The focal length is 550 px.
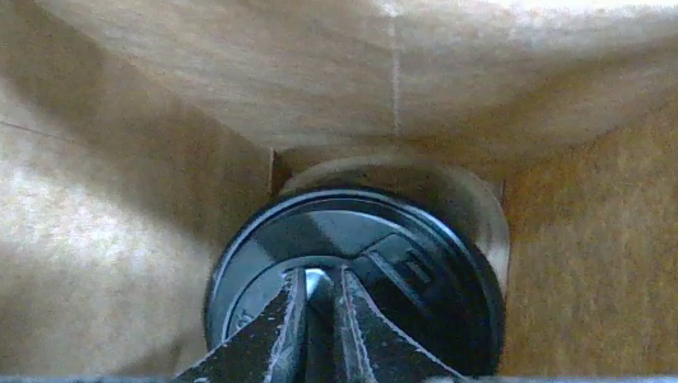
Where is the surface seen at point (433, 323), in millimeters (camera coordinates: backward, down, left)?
(-146, 35, -25)

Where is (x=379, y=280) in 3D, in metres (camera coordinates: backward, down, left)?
(-0.148, 0.024, -0.011)

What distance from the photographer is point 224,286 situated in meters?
0.156

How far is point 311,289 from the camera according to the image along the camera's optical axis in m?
0.144

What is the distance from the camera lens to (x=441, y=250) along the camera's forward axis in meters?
0.148

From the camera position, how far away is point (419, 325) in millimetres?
146

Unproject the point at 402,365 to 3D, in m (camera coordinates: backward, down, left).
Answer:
(-0.082, 0.027, -0.010)

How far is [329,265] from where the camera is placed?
15.1 centimetres

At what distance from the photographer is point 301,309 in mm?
122

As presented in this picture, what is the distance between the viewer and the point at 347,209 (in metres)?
0.148

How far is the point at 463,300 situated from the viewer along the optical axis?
14.6cm

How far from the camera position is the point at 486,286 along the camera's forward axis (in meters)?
0.148
